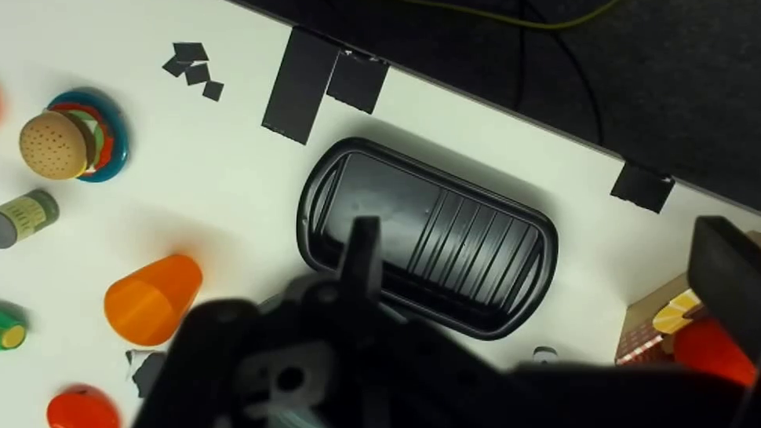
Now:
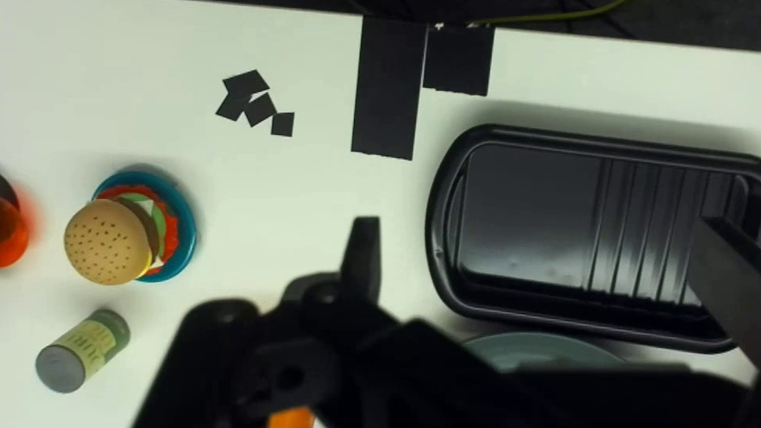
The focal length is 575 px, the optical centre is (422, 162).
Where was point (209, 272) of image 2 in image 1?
[132, 185]
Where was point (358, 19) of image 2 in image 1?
[288, 28]
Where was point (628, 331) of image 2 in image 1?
[427, 309]
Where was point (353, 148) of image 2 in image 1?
[263, 123]
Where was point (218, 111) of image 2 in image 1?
[164, 66]
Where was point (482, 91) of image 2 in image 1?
[368, 110]
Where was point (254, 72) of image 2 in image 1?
[199, 44]
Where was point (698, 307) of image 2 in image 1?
[485, 305]
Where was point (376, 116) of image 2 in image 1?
[286, 105]
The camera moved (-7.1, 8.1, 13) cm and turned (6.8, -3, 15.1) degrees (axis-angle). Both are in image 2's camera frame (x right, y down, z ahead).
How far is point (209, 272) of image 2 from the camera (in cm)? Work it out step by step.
In image 1: (132, 185)
Lens distortion: small
Without the rotation = (132, 185) rotated by (-6.8, 3, -15.1) degrees = (188, 323)
Disparity in y = 323 − 272 = 51 px
Pixels from centre = 323 − 162 = 161 px
Depth = (focal length × move down − pixels from centre × move ahead) / disparity = (575 × 8.1 − 161 × 13) / 51 = (4657.5 − 2093) / 51 = 2564.5 / 51 = 50.3 cm
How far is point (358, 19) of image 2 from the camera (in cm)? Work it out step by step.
In image 1: (288, 28)
Lens distortion: small
Without the rotation = (288, 28) rotated by (-6.8, 3, -15.1) degrees = (301, 133)
Disparity in y = 133 − 19 = 114 px
Pixels from centre = 133 − 162 = -29 px
Depth = (focal length × move down − pixels from centre × move ahead) / disparity = (575 × 8.1 − (-29) × 13) / 114 = (4657.5 − (-377)) / 114 = 5034.5 / 114 = 44.2 cm
